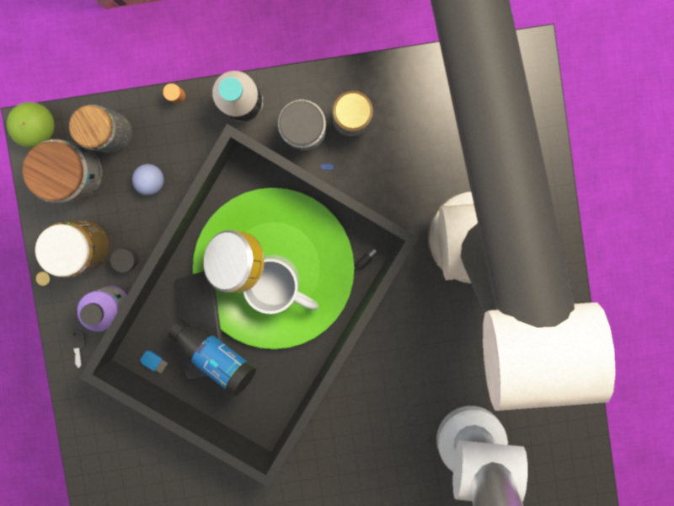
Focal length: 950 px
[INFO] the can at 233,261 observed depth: 1.28 m
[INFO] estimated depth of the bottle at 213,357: 1.29 m
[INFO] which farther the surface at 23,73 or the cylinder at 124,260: the surface at 23,73
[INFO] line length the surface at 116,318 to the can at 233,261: 0.18 m
